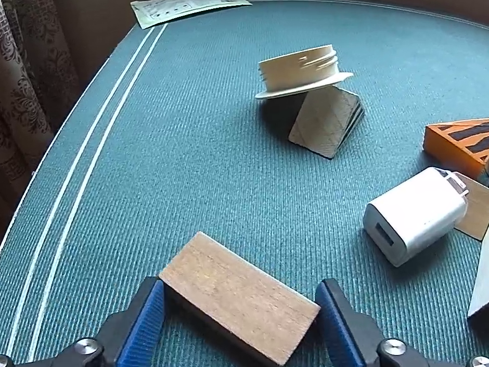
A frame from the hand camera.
estimated width of the flat rectangular brown wooden block (millimetres):
28
the teal fabric-covered desk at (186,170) to the flat rectangular brown wooden block at (239,299) dist (millimetres):
88
